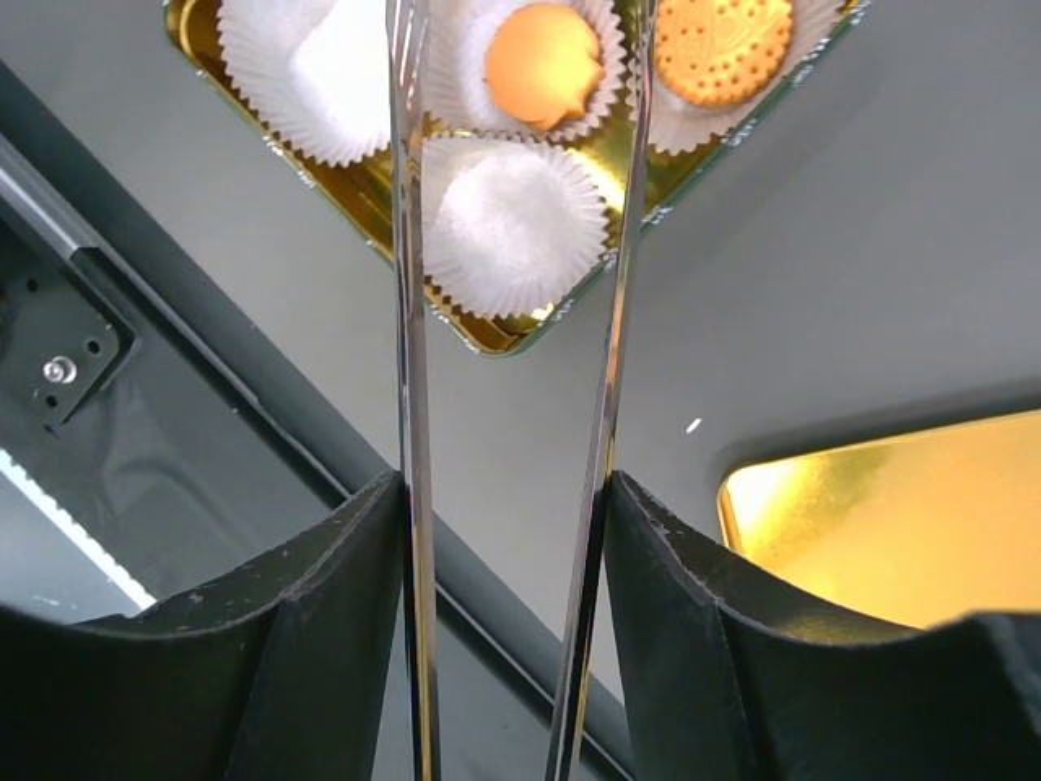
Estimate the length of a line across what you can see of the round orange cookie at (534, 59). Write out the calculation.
Physical size: about 4.0 cm
Opposite edges: (492, 38), (594, 89)
Size in the image = sqrt((594 - 492)^2 + (89 - 38)^2) = 114 px
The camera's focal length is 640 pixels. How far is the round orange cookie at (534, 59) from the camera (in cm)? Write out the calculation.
Distance = focal length * physical size / size in the image = 640 * 4.0 / 114 = 22.5 cm
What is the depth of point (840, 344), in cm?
25.6
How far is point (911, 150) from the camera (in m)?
0.23
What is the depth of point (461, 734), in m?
0.33
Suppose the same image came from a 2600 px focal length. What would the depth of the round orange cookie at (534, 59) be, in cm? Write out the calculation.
Distance = focal length * physical size / size in the image = 2600 * 4.0 / 114 = 91.2 cm
